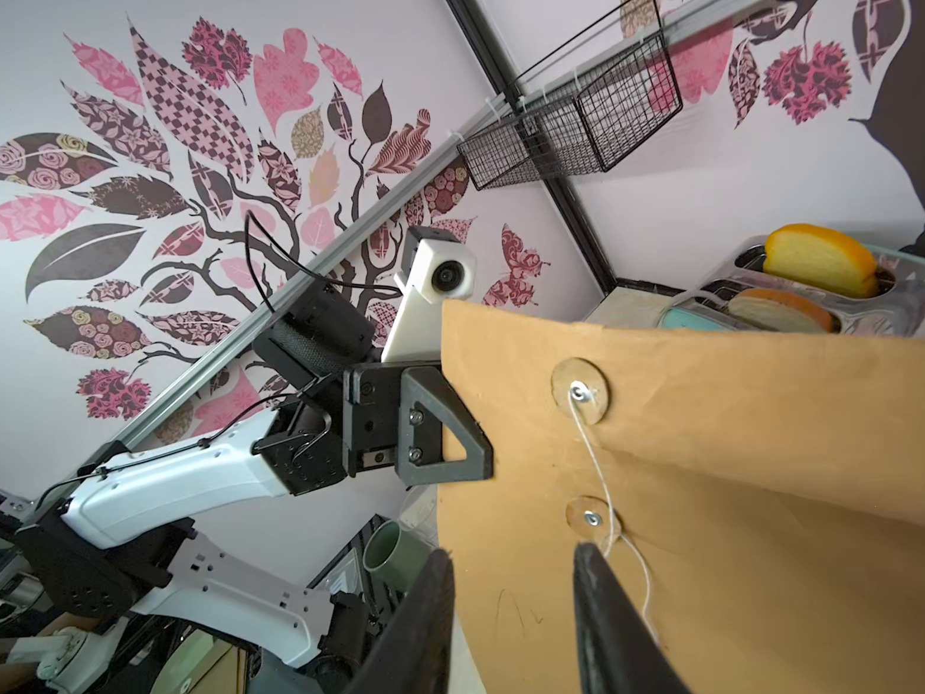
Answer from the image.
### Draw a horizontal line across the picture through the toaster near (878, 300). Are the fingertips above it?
no

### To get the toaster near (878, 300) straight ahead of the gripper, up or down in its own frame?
down

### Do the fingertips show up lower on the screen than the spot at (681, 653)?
no

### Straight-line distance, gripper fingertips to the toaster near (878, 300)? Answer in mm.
408 mm

